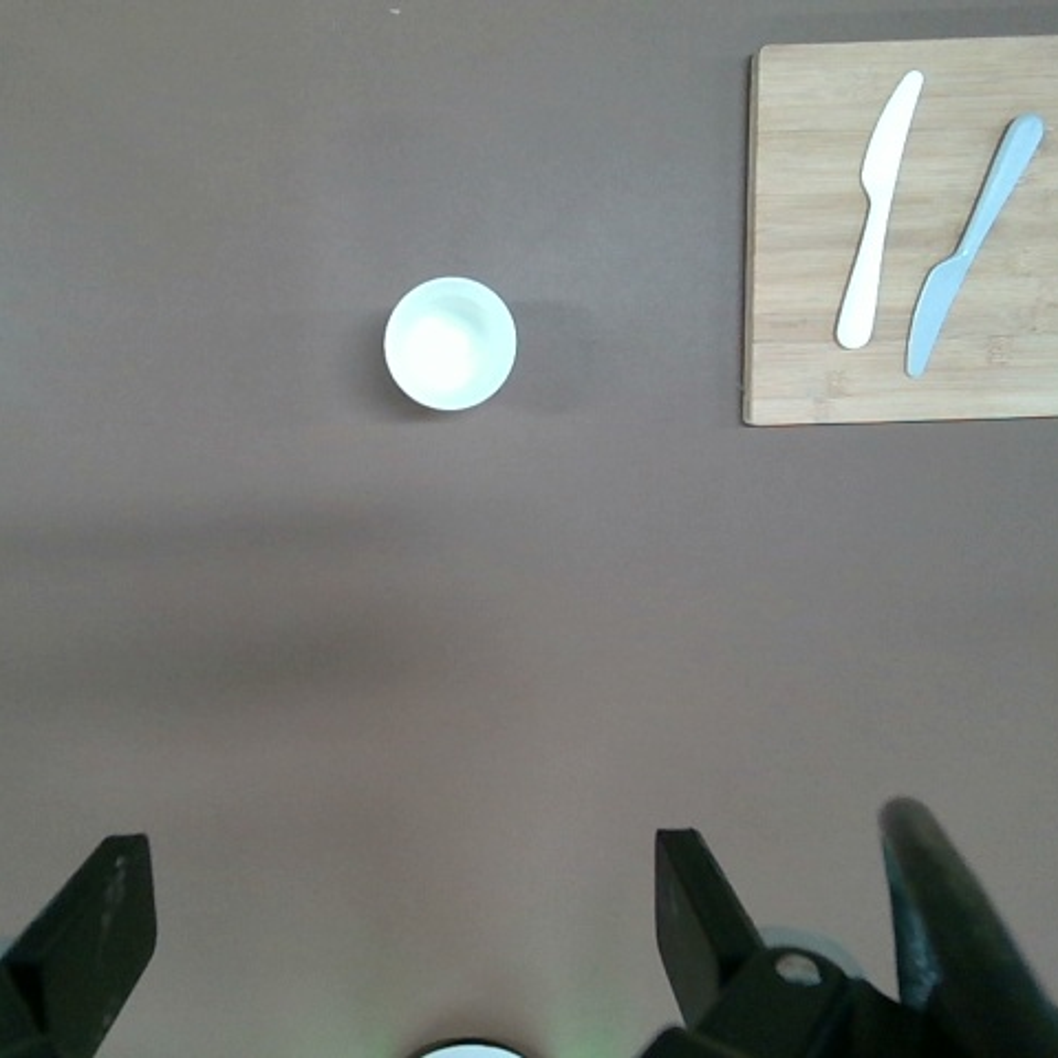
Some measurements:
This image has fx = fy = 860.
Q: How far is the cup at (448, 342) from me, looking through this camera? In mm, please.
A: 522 millimetres.
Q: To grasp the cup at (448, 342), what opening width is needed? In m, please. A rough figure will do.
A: 0.08 metres.
